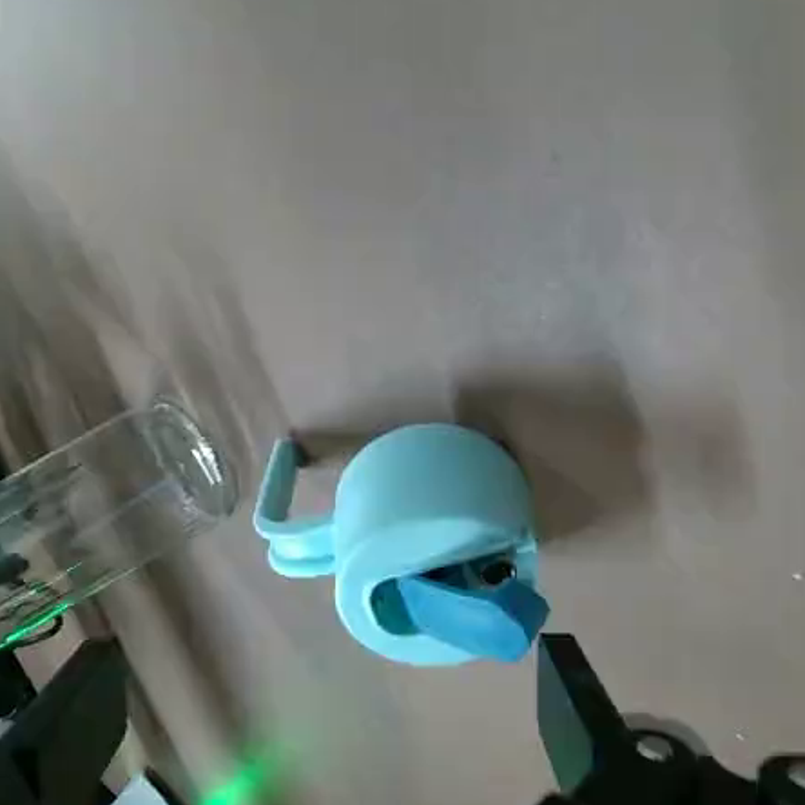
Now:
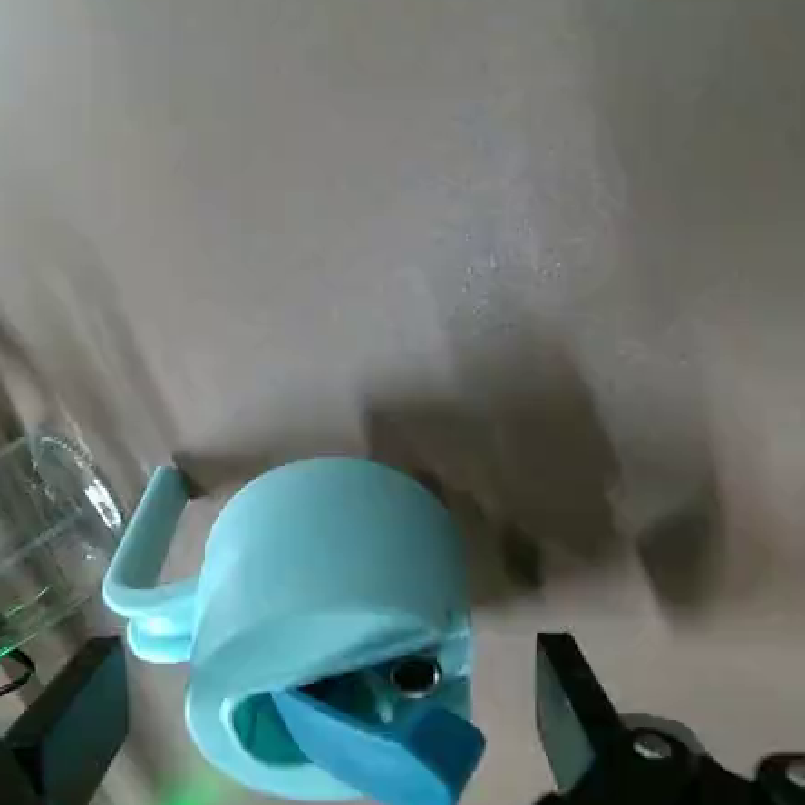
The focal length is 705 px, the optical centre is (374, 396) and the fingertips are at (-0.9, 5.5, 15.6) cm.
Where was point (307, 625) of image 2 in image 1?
[424, 531]
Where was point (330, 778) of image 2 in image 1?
[438, 643]
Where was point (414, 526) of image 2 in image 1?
[494, 471]
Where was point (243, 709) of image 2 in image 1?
[376, 595]
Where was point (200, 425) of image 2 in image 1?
[313, 406]
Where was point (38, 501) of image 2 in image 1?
[145, 460]
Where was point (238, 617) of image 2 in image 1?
[374, 527]
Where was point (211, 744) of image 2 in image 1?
[356, 623]
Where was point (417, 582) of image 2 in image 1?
[500, 507]
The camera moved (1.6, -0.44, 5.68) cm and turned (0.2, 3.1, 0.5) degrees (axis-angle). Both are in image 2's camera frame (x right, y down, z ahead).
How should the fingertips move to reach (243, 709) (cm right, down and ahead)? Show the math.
Same point in image 1: (376, 595)
Lens distortion: small
With the camera's turn undone = (376, 595) rotated by (-0.2, -3.1, -0.5) degrees = (340, 598)
Parallax in y = 598 − 709 = -111 px
Pixels from centre = 598 − 396 = 202 px
Depth = (focal length × move down − pixels from centre × move ahead) / parallax = (705 × (-0.44) − 202 × 5.68) / (-111) = (-310.2 − 1147.36) / (-111) = -1457.56 / (-111) = 13.1 cm
Right of the camera = (x − centre x) × depth / focal length = (243 − 374) × 13.1 / 705 = -2.4 cm
Down from the camera = (y − centre y) × depth / focal length = (709 − 396) × 13.1 / 705 = 5.8 cm
From the fingertips = (right, down, depth) − fingertips = (-2.4, 5.8, 13.1) − (-0.9, 5.5, 15.6) = (-1.5, 0.3, -2.5) cm
Between the fingers? yes
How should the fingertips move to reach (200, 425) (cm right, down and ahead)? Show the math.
Same point in image 1: (313, 406)
Lens distortion: small
With the camera's turn undone = (313, 406) rotated by (-0.2, -3.1, -0.5) degrees = (274, 409)
Parallax in x = 274 − 200 = 74 px
Pixels from centre = 274 − 374 = -100 px
Depth = (focal length × move right − pixels from centre × move ahead) / parallax = (705 × 1.6 − (-100) × 5.68) / 74 = (1128 − (-568)) / 74 = 1696 / 74 = 22.9 cm
Right of the camera = (x − centre x) × depth / focal length = (200 − 374) × 22.9 / 705 = -5.7 cm
Down from the camera = (y − centre y) × depth / focal length = (425 − 396) × 22.9 / 705 = 0.9 cm
From the fingertips = (right, down, depth) − fingertips = (-5.7, 0.9, 22.9) − (-0.9, 5.5, 15.6) = (-4.8, -4.6, 7.3) cm
Between the fingers? no
